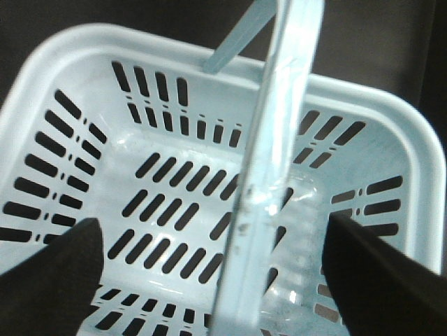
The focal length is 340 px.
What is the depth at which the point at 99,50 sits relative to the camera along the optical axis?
25.0 cm

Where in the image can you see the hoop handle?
(275, 140)

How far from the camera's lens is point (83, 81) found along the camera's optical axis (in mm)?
269

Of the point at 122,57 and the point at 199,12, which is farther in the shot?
the point at 199,12

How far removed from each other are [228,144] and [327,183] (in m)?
0.108

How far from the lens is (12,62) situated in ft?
1.363

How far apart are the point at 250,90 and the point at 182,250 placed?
184 millimetres

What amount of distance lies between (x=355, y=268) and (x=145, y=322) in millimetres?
220

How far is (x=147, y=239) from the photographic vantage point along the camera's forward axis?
0.353 m

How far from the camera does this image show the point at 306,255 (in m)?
0.352

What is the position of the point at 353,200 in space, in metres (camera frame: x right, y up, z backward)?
(0.119, -0.040, -0.297)

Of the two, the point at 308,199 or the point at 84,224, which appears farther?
the point at 308,199

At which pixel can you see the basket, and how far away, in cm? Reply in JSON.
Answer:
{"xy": [175, 53], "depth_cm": 24.3}

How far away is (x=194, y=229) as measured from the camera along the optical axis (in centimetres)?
35.7

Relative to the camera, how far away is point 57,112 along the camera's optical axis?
0.261 meters

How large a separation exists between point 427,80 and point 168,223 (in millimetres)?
337

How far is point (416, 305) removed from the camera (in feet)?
0.237

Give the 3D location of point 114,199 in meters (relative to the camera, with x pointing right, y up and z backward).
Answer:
(-0.103, -0.047, -0.363)

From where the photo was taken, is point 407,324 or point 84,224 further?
point 84,224
